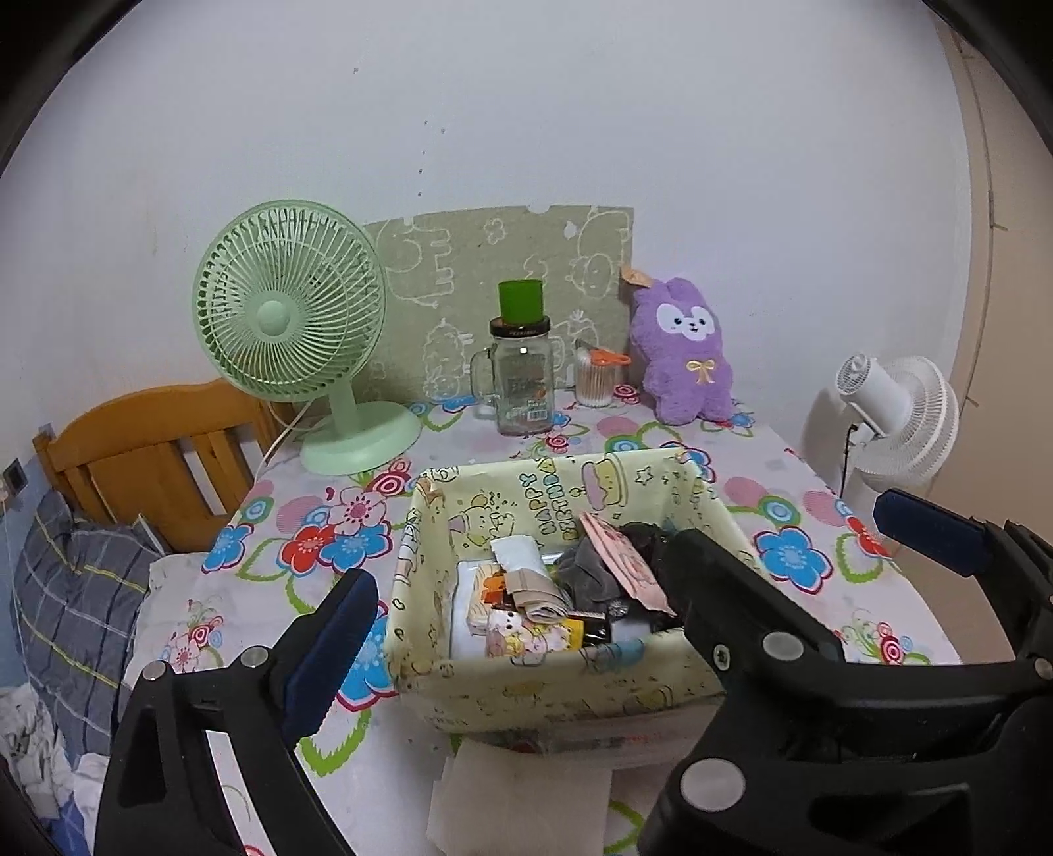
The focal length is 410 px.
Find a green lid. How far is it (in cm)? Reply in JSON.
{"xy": [520, 301], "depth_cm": 43.1}
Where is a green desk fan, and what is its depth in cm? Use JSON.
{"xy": [290, 286], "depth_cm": 29.5}
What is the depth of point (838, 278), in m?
0.565
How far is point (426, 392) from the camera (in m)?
0.612
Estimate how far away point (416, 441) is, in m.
0.512
